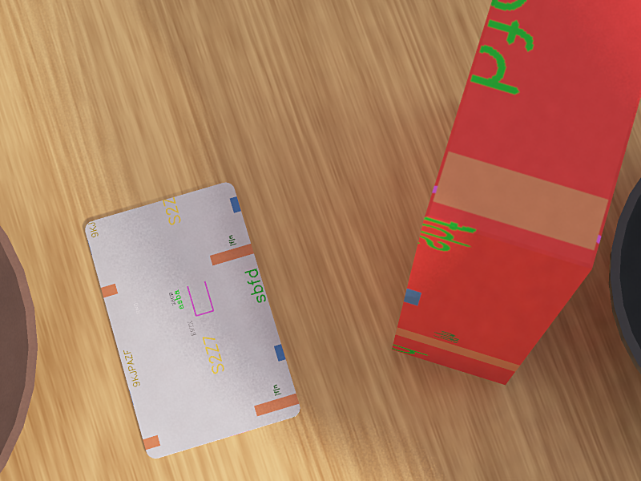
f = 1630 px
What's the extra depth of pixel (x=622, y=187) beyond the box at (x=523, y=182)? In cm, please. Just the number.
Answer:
19.0
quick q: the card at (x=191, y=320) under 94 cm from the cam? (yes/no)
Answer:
Yes.
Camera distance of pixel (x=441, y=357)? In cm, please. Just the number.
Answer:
54.3
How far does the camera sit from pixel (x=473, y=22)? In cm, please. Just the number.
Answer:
58.5
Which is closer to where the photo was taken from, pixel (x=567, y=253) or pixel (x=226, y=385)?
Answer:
pixel (x=567, y=253)
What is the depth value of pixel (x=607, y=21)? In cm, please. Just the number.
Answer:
39.0
